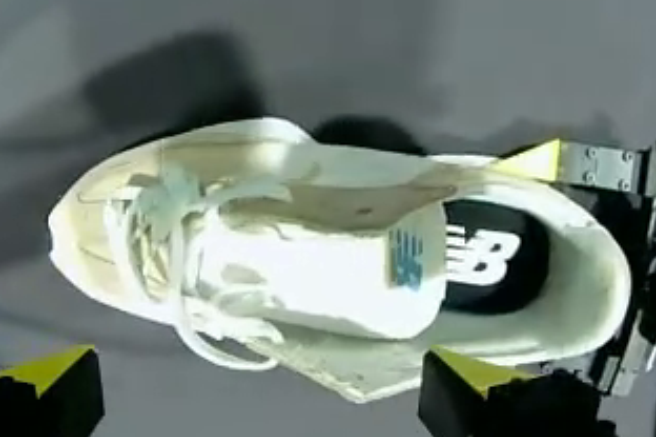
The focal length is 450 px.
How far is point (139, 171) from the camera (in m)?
0.201
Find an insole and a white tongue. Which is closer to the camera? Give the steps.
Insole: pixel (495, 240), depth: about 20.4 cm
White tongue: pixel (345, 282), depth: about 17.0 cm
Depths: 17.0 < 20.4
Closer: white tongue
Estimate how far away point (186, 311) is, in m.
0.180
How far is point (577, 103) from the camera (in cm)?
22.2
